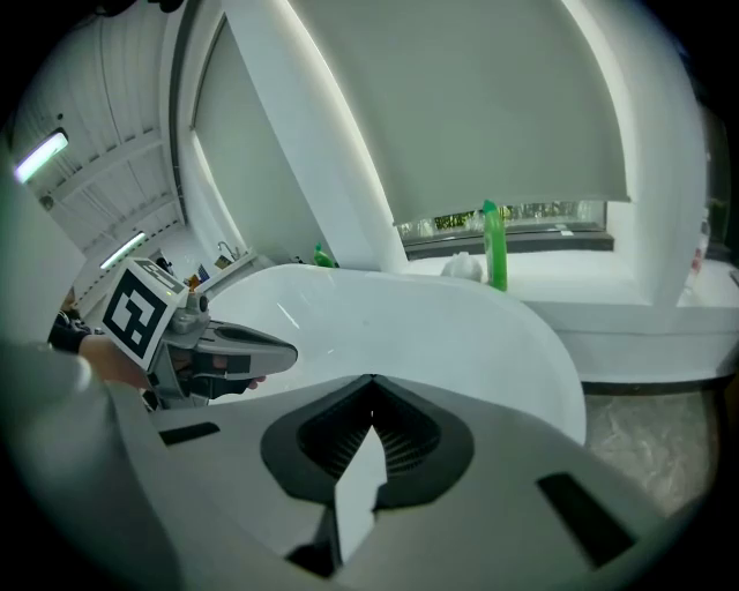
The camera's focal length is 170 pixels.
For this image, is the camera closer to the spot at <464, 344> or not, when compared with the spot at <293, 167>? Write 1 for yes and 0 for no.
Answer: 1
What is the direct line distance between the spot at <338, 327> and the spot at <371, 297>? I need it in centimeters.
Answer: 28.5
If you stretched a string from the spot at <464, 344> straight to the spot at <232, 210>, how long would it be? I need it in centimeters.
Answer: 210.0
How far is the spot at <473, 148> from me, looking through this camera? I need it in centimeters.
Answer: 35.2
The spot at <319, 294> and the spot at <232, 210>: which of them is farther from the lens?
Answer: spot at <232, 210>
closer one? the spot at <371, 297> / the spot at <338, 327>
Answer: spot at <371, 297>
